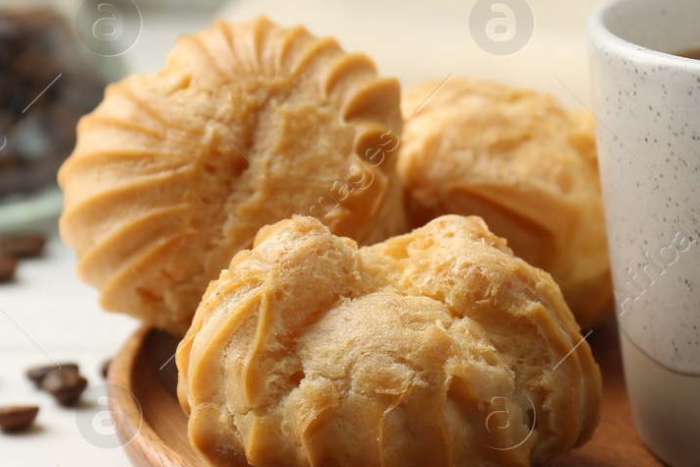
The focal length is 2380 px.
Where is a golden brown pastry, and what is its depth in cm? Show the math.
Position in the image: (386, 365)
Endpoints: (176, 359), (597, 372)
Span in pixels = √((597 - 176)² + (372 - 359)²) = 421 px
Actual span ≈ 6.8 cm
Depth = focal length × actual span / span in pixels = 2380 × 6.8 / 421 = 38.4 cm
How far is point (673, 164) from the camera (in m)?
0.394
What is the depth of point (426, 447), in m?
0.379
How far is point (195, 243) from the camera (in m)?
0.424
